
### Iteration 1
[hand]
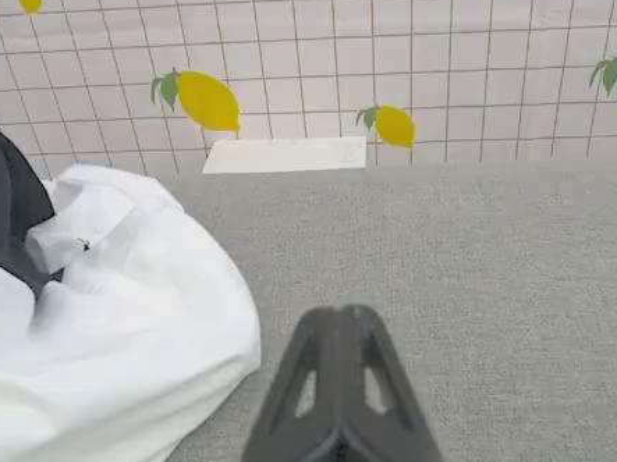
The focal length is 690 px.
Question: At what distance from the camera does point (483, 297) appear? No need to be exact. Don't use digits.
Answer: thirty-two centimetres


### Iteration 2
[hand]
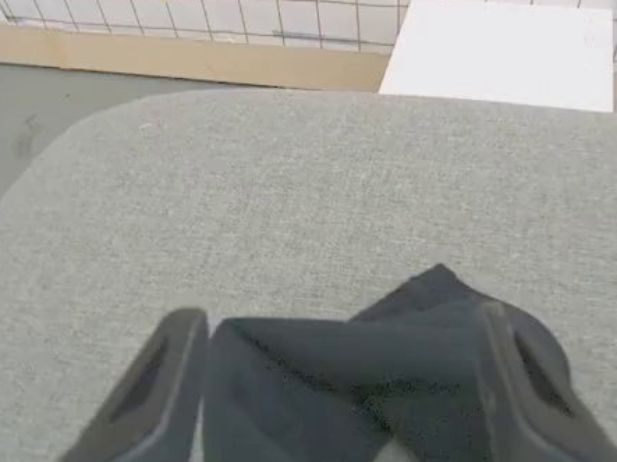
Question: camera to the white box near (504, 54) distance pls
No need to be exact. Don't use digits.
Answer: seventy-two centimetres

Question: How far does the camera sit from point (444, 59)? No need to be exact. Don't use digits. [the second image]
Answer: seventy-three centimetres

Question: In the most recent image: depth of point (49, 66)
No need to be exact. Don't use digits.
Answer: one hundred four centimetres

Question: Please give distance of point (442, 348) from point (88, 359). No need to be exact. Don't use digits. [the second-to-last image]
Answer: fifteen centimetres

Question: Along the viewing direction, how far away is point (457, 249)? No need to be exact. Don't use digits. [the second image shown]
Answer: twenty-five centimetres

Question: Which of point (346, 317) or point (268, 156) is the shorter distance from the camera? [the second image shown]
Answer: point (346, 317)

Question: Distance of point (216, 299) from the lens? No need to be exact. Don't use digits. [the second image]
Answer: twenty-five centimetres

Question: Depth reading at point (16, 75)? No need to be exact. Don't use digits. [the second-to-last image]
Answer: ninety-seven centimetres

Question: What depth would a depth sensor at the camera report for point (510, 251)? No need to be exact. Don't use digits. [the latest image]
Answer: twenty-five centimetres

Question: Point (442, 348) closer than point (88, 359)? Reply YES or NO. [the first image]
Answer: NO

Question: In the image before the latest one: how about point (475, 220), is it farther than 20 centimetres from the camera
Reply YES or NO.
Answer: YES

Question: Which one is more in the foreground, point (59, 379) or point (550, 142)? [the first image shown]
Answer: point (59, 379)

